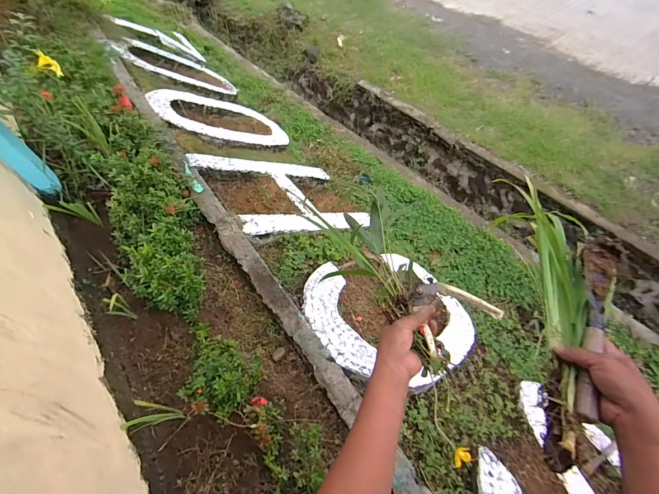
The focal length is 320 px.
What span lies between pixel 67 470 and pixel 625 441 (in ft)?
3.37

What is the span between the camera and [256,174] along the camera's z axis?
7.825 feet

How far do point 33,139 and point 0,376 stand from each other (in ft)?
6.19

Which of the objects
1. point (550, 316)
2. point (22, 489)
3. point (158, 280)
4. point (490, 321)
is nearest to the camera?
point (550, 316)

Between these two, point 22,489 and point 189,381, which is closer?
point 22,489

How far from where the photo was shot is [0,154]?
1.42 metres

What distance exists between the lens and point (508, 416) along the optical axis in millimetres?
1651

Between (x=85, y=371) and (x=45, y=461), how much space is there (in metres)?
0.38

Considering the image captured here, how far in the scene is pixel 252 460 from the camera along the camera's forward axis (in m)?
1.14

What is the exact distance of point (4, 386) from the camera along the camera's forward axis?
2.322 feet

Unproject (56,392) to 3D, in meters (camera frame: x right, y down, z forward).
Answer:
(-0.715, 0.381, 0.848)

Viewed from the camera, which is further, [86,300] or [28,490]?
[86,300]

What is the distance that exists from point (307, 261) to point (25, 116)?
1.53 meters

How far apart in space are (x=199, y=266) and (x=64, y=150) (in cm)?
102.1

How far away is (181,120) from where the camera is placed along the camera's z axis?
96.65 inches

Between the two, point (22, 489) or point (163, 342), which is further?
point (163, 342)

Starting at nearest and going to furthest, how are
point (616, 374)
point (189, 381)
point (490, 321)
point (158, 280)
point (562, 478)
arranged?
1. point (616, 374)
2. point (189, 381)
3. point (158, 280)
4. point (562, 478)
5. point (490, 321)

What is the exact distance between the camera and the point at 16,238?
1.15 meters

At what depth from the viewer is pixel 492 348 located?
87.67 inches

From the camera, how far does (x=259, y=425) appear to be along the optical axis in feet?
3.68

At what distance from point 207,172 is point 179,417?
143.5 centimetres

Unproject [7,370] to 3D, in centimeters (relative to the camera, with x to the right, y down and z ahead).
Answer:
(-73.8, 28.4, 74.4)

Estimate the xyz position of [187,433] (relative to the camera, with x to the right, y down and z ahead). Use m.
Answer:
(-0.512, 0.675, 1.170)
